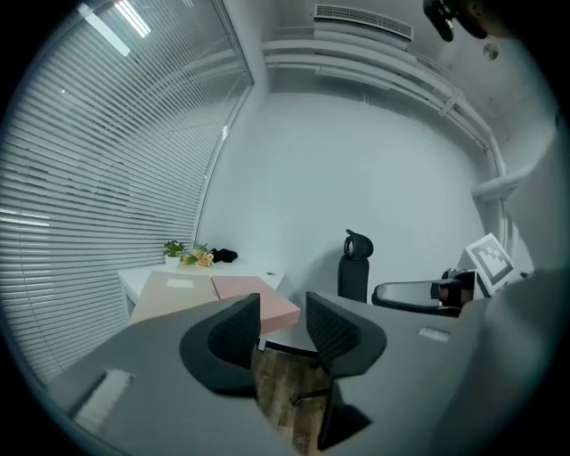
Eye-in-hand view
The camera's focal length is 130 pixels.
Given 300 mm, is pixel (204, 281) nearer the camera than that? nope
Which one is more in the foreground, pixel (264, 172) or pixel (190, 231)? pixel (190, 231)
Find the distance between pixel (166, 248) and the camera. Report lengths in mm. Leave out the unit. 544
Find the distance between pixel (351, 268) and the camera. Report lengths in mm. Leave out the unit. 655
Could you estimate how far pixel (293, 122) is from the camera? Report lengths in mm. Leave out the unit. 1125
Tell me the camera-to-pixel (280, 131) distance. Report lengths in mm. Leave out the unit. 1129
